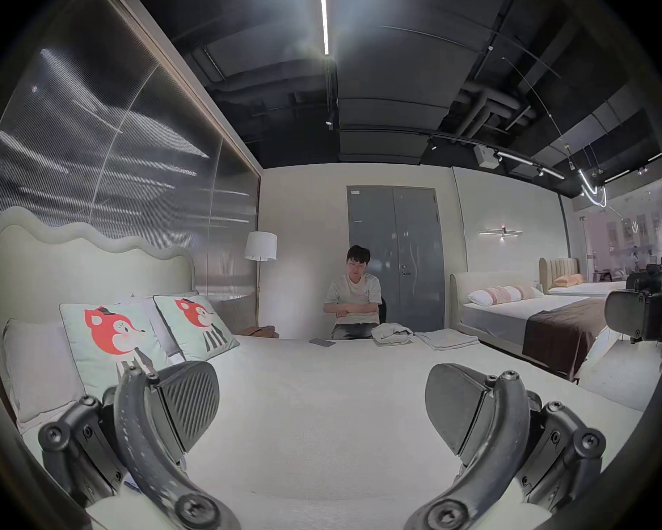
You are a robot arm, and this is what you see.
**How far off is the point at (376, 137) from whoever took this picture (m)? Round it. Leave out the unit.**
2.38

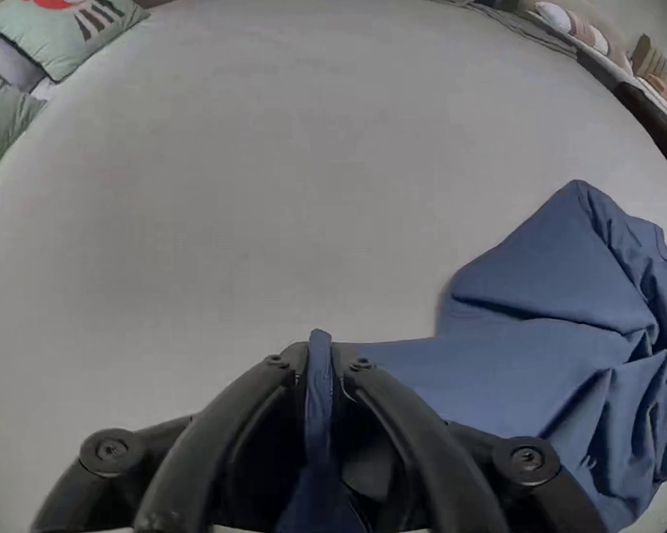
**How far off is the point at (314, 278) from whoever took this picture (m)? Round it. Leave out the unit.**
0.15

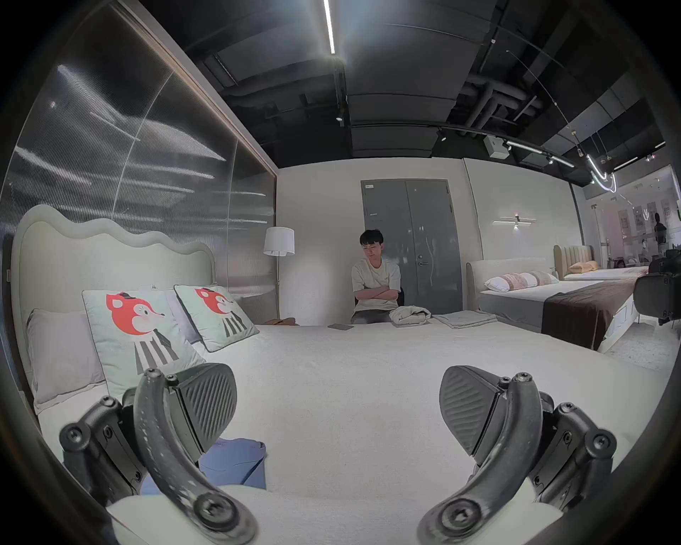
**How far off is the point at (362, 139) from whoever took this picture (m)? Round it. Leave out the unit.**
2.49

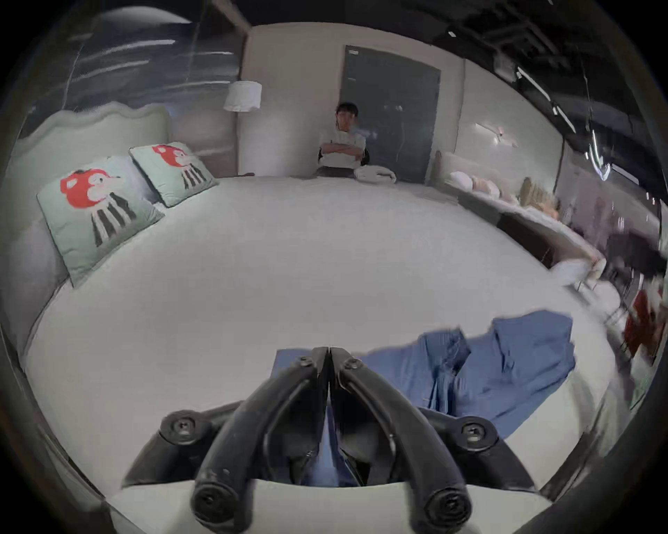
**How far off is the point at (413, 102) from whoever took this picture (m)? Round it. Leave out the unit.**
1.99

